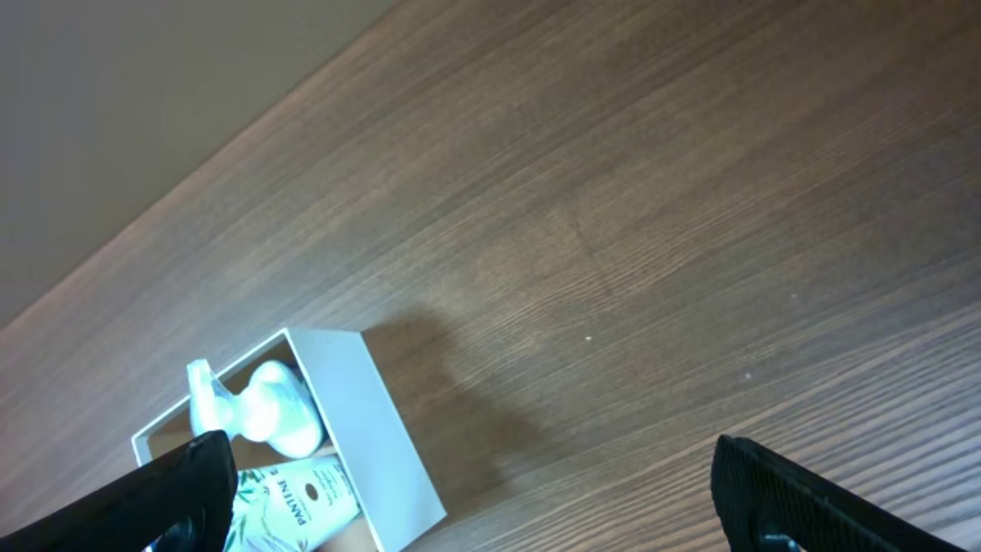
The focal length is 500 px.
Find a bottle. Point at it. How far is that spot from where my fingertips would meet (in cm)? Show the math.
Where the fingertips would meet: pixel (484, 456), depth: about 9.5 cm
Bottle: pixel (267, 414), depth: about 35.1 cm
Forward = object depth - fingertip depth = 35.1 - 9.5 = 25.6 cm
Right of the fingertips: about -15.5 cm
Down from the fingertips: about 6.5 cm
Distance = sqrt(forward^2 + right^2 + down^2) = sqrt(25.6^2 + (-15.5)^2 + 6.5^2) = 30.6 cm
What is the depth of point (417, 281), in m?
0.469
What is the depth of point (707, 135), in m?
0.403
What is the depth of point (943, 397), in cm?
32.8
